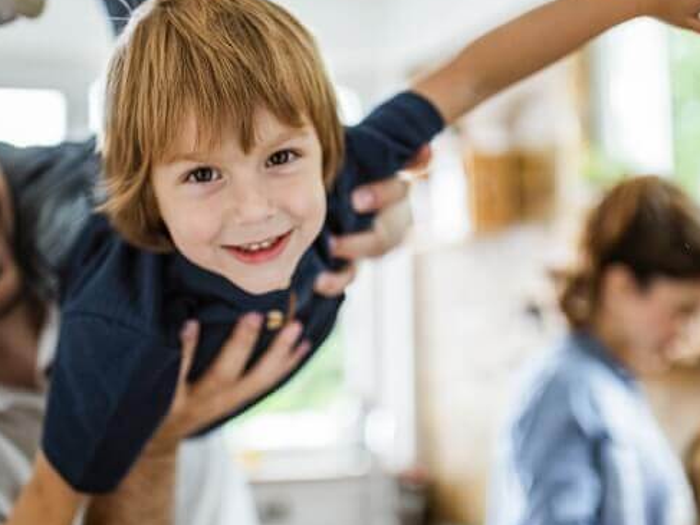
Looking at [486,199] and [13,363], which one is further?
[486,199]

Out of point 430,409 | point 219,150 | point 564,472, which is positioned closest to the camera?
point 219,150

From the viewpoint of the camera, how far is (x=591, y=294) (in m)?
1.38

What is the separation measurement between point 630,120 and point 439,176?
0.57 meters

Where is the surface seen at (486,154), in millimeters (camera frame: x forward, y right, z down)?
(2363, 288, -227)

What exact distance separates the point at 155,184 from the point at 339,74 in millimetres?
1428

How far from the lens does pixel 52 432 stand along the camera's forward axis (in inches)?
23.9

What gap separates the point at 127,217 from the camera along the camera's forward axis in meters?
0.59

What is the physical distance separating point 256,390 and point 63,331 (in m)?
0.13

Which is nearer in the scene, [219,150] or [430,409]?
[219,150]

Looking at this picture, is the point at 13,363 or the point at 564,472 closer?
the point at 13,363

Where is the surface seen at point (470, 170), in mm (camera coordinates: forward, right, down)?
(2375, 256, -195)

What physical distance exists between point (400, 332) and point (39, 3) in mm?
2156

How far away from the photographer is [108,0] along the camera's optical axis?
0.62 metres

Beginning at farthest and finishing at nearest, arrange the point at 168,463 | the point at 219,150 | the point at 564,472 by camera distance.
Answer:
the point at 564,472, the point at 168,463, the point at 219,150

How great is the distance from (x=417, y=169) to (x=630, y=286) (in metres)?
0.68

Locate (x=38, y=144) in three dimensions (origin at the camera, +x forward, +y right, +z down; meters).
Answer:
(0.72, -0.20, -0.08)

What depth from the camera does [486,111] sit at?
96.8 inches

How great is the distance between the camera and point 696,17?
57 centimetres

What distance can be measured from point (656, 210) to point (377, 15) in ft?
2.20

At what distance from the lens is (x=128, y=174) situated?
1.84 feet

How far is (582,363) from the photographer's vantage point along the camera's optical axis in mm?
1293

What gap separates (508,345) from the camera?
244cm
